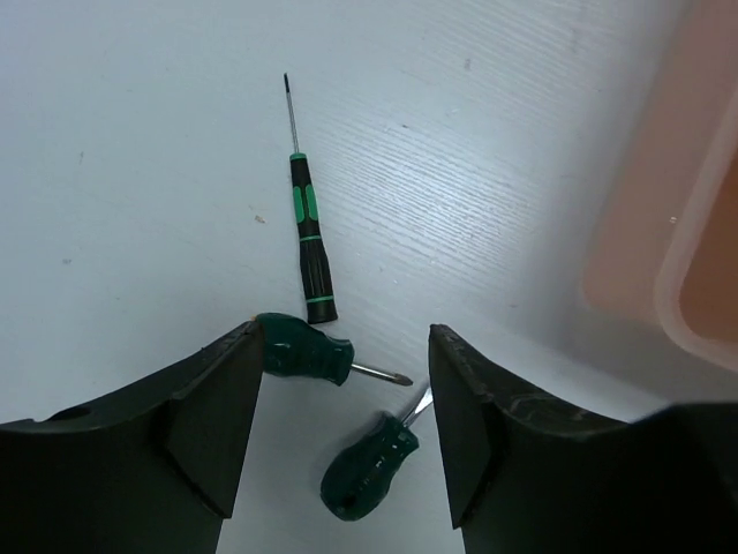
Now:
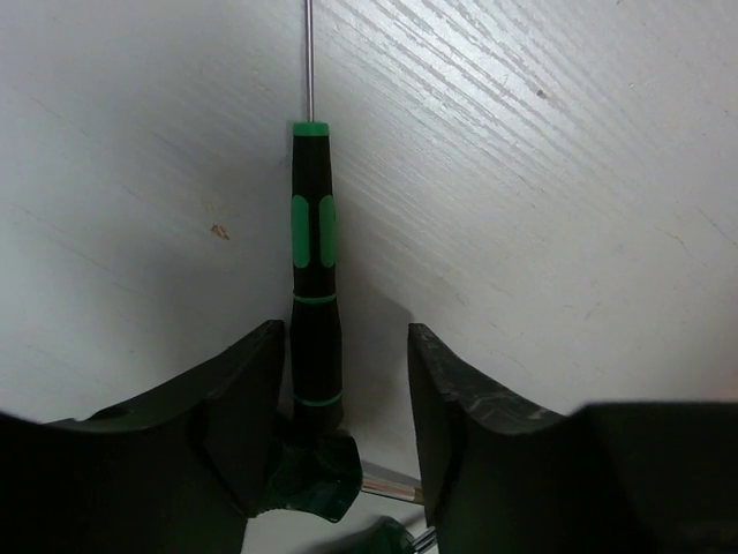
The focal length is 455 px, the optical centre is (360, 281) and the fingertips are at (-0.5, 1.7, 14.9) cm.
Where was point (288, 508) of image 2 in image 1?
[301, 376]
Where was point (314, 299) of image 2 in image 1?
[307, 237]
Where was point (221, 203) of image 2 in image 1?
[259, 204]
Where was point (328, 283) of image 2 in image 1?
[314, 228]
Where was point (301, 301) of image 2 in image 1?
[301, 240]
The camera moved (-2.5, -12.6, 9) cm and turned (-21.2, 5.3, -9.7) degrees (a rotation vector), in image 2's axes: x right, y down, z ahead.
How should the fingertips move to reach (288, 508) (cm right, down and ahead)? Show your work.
Same point in image 1: (301, 376)
Lens distortion: small
With the camera's turn undone = (301, 376) rotated by (21.2, -5.3, 9.7) degrees = (257, 191)
Shift in y = 191 − 508 = -317 px
Pixels from centre = 191 − 281 = -90 px
Depth = (focal length × move down − pixels from centre × move ahead) ÷ shift = (455 × (-12.6) − (-90) × 9) ÷ (-317) = (-5733 − (-810)) ÷ (-317) = -4923 ÷ (-317) = 15.5 cm
Right of the camera = (x − centre x) × depth ÷ focal length = (288 − 360) × 15.5 ÷ 455 = -2.5 cm
Down from the camera = (y − centre y) × depth ÷ focal length = (508 − 281) × 15.5 ÷ 455 = 7.7 cm
Offset = (right, down, depth) − fingertips = (-2.5, 7.7, 15.5) − (-0.5, 1.7, 14.9) = (-2.0, 6.0, 0.6) cm
Between the fingers? no
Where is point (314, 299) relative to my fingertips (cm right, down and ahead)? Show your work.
Same point in image 1: (307, 237)
Lens distortion: small
With the camera's turn undone = (307, 237) rotated by (21.2, -5.3, 9.7) degrees = (279, 36)
Shift in y = 36 − 299 = -263 px
Pixels from centre = 36 − 281 = -245 px
Depth = (focal length × move down − pixels from centre × move ahead) ÷ shift = (455 × (-12.6) − (-245) × 9) ÷ (-263) = (-5733 − (-2205)) ÷ (-263) = -3528 ÷ (-263) = 13.4 cm
Right of the camera = (x − centre x) × depth ÷ focal length = (314 − 360) × 13.4 ÷ 455 = -1.4 cm
Down from the camera = (y − centre y) × depth ÷ focal length = (299 − 281) × 13.4 ÷ 455 = 0.5 cm
Offset = (right, down, depth) − fingertips = (-1.4, 0.5, 13.4) − (-0.5, 1.7, 14.9) = (-0.9, -1.2, -1.5) cm
Between the fingers? no
